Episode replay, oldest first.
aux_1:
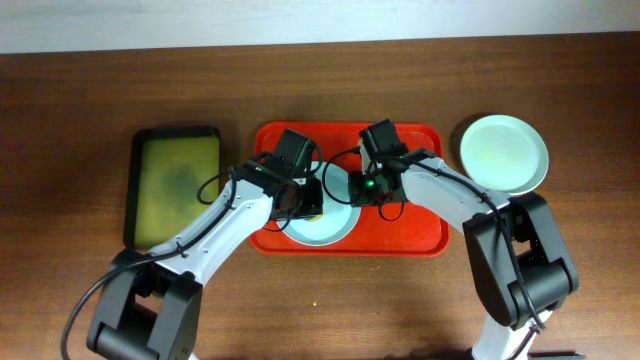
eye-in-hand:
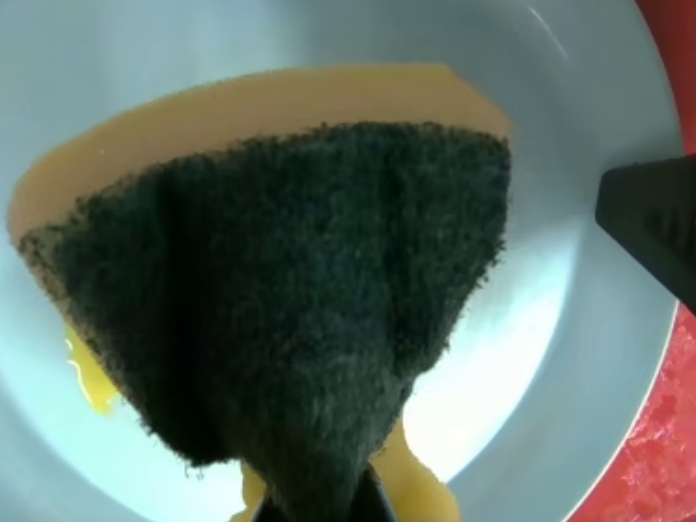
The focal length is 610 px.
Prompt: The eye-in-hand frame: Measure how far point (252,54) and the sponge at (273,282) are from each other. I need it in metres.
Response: I'd say 0.086 meters.

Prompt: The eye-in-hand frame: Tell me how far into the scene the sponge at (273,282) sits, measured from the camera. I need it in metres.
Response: Close to 0.064 meters.

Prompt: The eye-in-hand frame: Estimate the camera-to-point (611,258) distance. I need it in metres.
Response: It's roughly 0.170 meters from the lens.

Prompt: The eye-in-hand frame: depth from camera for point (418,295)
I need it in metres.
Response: Point (418,295) sits about 0.069 meters away.

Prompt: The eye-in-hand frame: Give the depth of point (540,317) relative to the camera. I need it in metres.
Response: 0.172 meters, roughly.

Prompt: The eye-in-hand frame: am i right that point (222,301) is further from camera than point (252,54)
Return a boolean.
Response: false

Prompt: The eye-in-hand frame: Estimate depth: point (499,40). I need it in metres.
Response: Around 0.150 meters.

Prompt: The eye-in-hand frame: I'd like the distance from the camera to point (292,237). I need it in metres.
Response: Depth: 0.063 meters.

